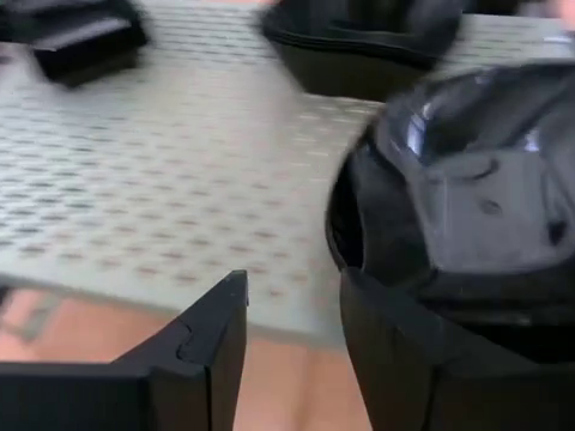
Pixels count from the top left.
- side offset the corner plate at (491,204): Right by 5.4 centimetres.
